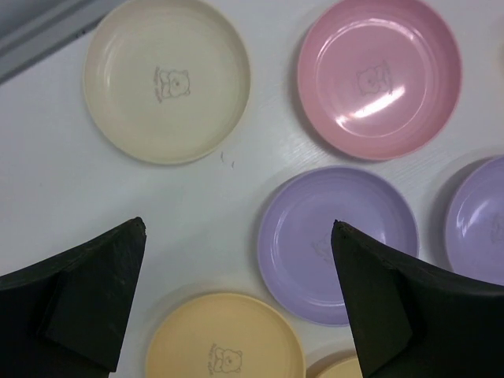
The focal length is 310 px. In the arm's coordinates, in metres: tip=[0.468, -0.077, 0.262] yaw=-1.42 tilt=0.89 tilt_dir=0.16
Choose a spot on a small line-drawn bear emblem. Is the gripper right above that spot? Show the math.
Small line-drawn bear emblem: pixel (172, 83)
Where the gripper would land: (251, 207)
Offset right in the picture ≈ -0.096 m
Offset up in the picture ≈ 0.155 m
Picture right, in the arm's axes = (cos(yaw), sin(yaw)) = (cos(-1.42), sin(-1.42)) = (0.150, -0.989)
Picture up, in the arm's axes = (-sin(yaw), cos(yaw)) = (0.989, 0.150)
Move = offset right * picture right + offset up * picture up = -0.096 * (0.150, -0.989) + 0.155 * (0.989, 0.150) = (0.139, 0.118) m
New position = tip + move = (0.468, -0.077) + (0.139, 0.118) = (0.607, 0.041) m
Length of the move = sqrt(0.139^2 + 0.118^2) = 0.182 m
Lined up (within 0.02 m)? 0.182 >= 0.02, so no
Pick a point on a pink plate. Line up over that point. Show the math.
Pink plate: pixel (380, 66)
Where the gripper would land: (251, 207)
Offset right in the picture ≈ 0.165 m
Offset up in the picture ≈ 0.175 m
Picture right, in the arm's axes = (cos(yaw), sin(yaw)) = (cos(-1.42), sin(-1.42)) = (0.150, -0.989)
Picture up, in the arm's axes = (-sin(yaw), cos(yaw)) = (0.989, 0.150)
Move = offset right * picture right + offset up * picture up = 0.165 * (0.150, -0.989) + 0.175 * (0.989, 0.150) = (0.198, -0.137) m
New position = tip + move = (0.468, -0.077) + (0.198, -0.137) = (0.666, -0.214) m
Length of the move = sqrt(0.198^2 + (-0.137)^2) = 0.241 m
Lined up before moving (within 0.02 m)? 0.241 >= 0.02, so no
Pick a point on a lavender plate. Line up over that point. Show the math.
Lavender plate: pixel (294, 253)
Where the gripper would land: (251, 207)
Offset right in the picture ≈ 0.055 m
Offset up in the picture ≈ -0.061 m
Picture right, in the arm's axes = (cos(yaw), sin(yaw)) = (cos(-1.42), sin(-1.42)) = (0.150, -0.989)
Picture up, in the arm's axes = (-sin(yaw), cos(yaw)) = (0.989, 0.150)
Move = offset right * picture right + offset up * picture up = 0.055 * (0.150, -0.989) + (-0.061) * (0.989, 0.150) = (-0.052, -0.064) m
New position = tip + move = (0.468, -0.077) + (-0.052, -0.064) = (0.416, -0.141) m
Length of the move = sqrt((-0.052)^2 + (-0.064)^2) = 0.082 m
Lined up before moving (within 0.02 m)? 0.082 >= 0.02, so no
